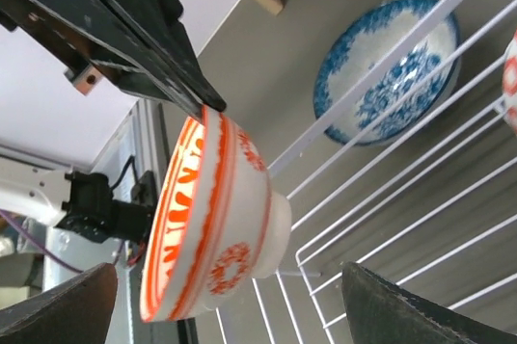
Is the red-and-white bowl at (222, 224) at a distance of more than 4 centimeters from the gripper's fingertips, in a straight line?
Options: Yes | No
No
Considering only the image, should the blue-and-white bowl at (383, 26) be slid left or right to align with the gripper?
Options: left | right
left
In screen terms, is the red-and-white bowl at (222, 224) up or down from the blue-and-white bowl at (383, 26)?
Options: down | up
down
